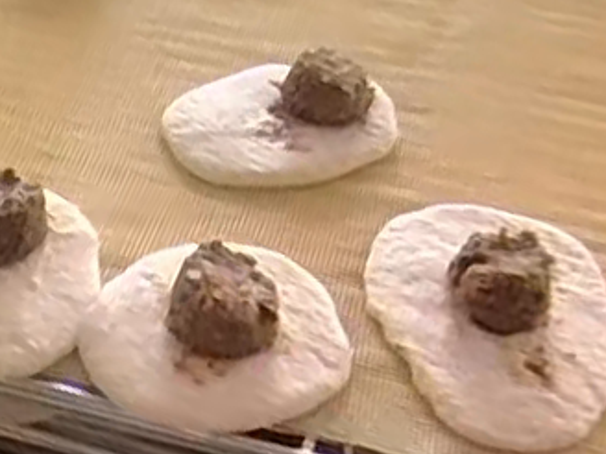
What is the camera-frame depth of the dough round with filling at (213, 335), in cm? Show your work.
Edge pixels: (77, 346), (352, 347)
Real span across the view ≈ 10.2 cm
Span in the image = sqrt((352 - 77)^2 + (347 - 346)^2) = 275 px
Focal length ≈ 1140 px
Depth = focal length * real span / span in the image = 1140 * 10.2 / 275 = 42.3 cm
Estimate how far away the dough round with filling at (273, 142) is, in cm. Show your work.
Edge pixels: (173, 160), (390, 97)
Real span across the view ≈ 10.5 cm
Span in the image = sqrt((390 - 173)^2 + (160 - 97)^2) = 226 px
Depth = focal length * real span / span in the image = 1140 * 10.5 / 226 = 53.0 cm
